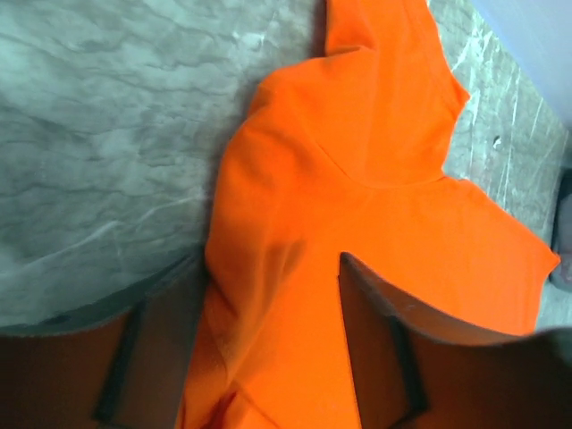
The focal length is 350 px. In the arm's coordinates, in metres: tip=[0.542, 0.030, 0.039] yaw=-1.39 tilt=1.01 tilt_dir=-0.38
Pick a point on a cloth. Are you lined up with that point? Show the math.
Cloth: pixel (332, 165)
Spot straight below the gripper: (267, 257)
Offset right in the image ≈ 0.032 m
Offset up in the image ≈ 0.040 m
Image right, in the arm's axes = (cos(yaw), sin(yaw)) = (cos(-1.39), sin(-1.39)) = (0.180, -0.984)
Image up, in the arm's axes = (-sin(yaw), cos(yaw)) = (0.984, 0.180)
Move = offset right × image right + offset up × image up = 0.032 × (0.180, -0.984) + 0.040 × (0.984, 0.180) = (0.045, -0.024) m
Goal = tip + move = (0.542, 0.030) + (0.045, -0.024) = (0.587, 0.006) m
Length of the move = √(0.045² + (-0.024)²) = 0.051 m
Lined up (within 0.02 m)? 0.051 ≥ 0.02, so no
